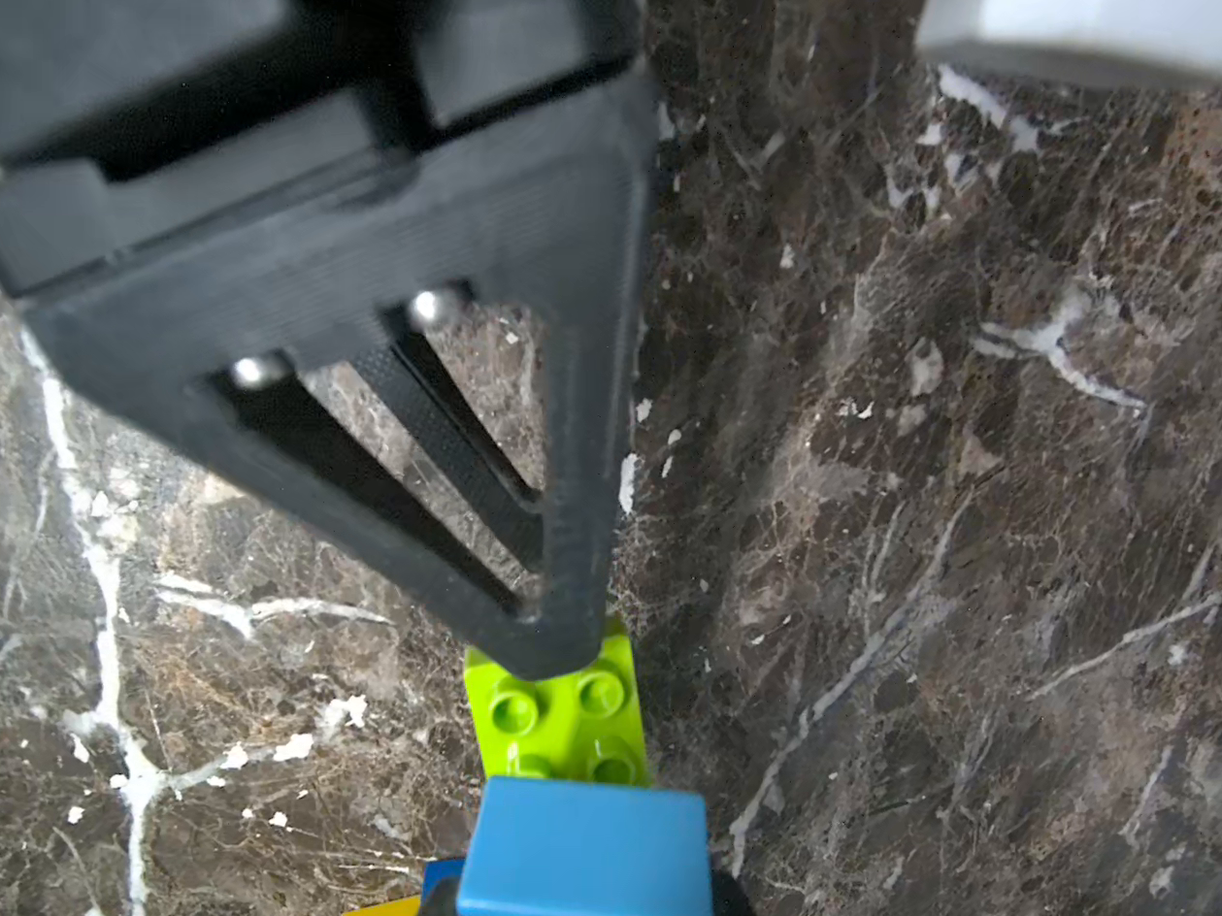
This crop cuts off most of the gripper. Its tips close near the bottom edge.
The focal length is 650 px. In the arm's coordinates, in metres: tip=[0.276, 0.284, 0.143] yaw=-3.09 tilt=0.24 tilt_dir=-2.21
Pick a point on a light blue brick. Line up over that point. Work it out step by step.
Light blue brick: at (587, 874)
Where the gripper would land: (576, 907)
Error right in the image ≈ 0.001 m
Error up in the image ≈ 0.013 m
Image right, in the arm's axes = (cos(yaw), sin(yaw)) = (cos(-3.09), sin(-3.09)) = (-0.999, -0.052)
Image up, in the arm's axes = (-sin(yaw), cos(yaw)) = (0.052, -0.999)
Move = error right · image right + error up · image up = 0.001 · (-0.999, -0.052) + 0.013 · (0.052, -0.999) = (0.000, -0.013) m
Target = tip + move = (0.276, 0.284) + (0.000, -0.013) = (0.276, 0.271) m
Distance to move = √(0.000² + (-0.013)²) = 0.013 m
Lined up before moving (within 0.02 m)? 0.013 < 0.02, so yes
